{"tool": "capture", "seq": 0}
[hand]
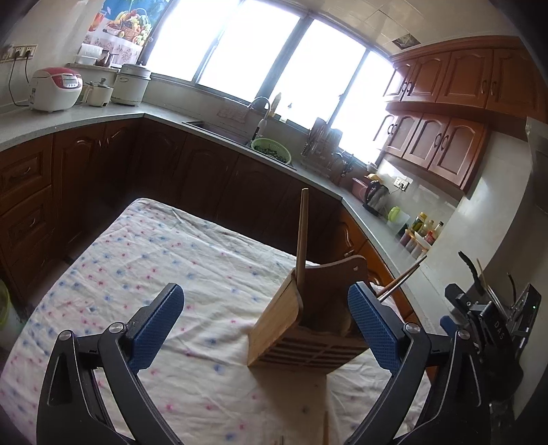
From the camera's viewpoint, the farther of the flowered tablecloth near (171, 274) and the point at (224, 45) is the point at (224, 45).
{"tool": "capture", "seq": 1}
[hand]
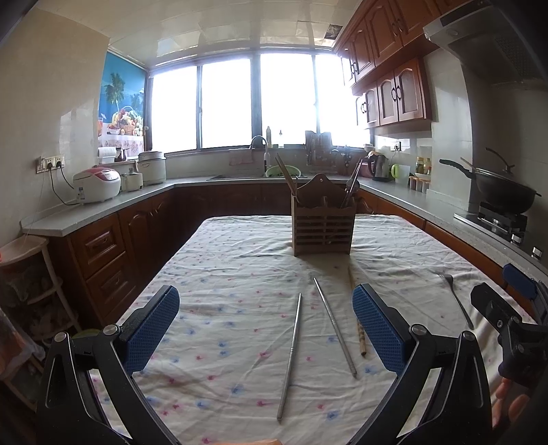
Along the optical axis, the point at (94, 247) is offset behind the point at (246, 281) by 0.37 meters.
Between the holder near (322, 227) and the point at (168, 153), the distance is 2.29 meters.
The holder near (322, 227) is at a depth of 0.47 meters.
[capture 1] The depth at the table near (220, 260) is 0.48 meters.
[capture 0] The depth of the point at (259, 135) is 1.54 meters.
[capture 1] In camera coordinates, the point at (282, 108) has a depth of 2.08 meters.
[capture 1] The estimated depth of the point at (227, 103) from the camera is 2.09 meters.
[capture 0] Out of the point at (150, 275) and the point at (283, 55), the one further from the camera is the point at (283, 55).
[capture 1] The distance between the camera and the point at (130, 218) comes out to 1.07 meters.
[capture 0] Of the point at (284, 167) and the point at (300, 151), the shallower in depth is the point at (284, 167).
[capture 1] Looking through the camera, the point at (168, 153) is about 2.20 meters away.
